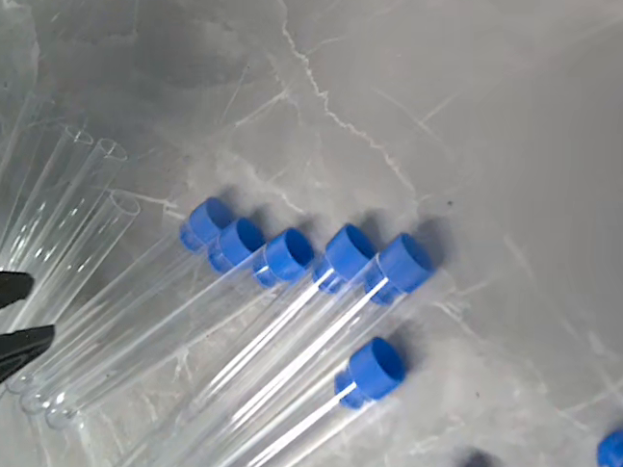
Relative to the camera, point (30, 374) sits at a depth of 336mm.
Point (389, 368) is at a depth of 200mm.
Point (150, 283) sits 288mm from the camera.
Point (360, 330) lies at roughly 217mm from the camera.
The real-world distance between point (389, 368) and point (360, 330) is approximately 20mm.
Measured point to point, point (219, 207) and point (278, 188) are 29mm apart.
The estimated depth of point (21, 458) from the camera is 330mm.
